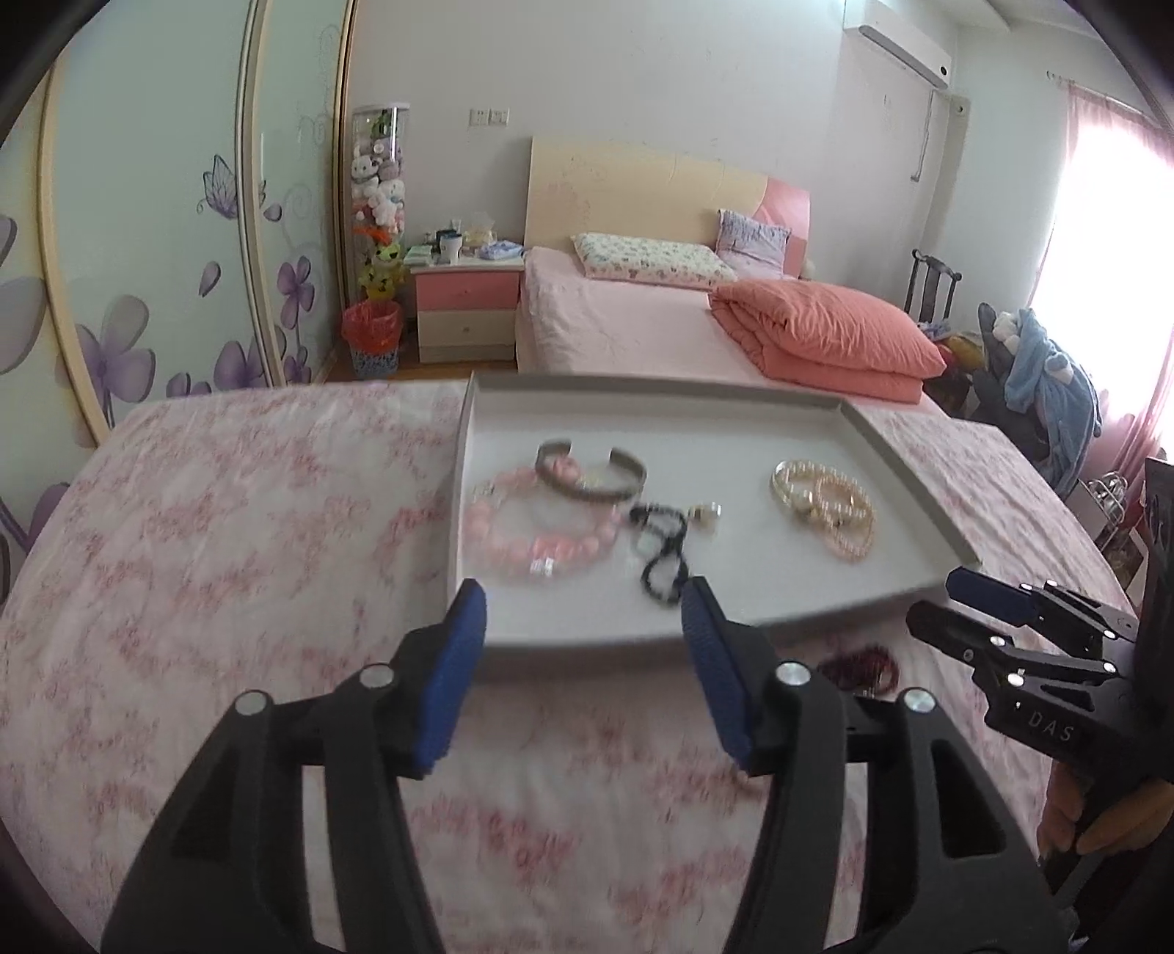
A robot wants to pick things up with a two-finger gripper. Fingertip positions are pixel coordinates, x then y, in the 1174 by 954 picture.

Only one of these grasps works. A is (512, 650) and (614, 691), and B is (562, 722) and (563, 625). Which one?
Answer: B

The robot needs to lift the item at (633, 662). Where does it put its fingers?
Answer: [[560, 732], [584, 617]]

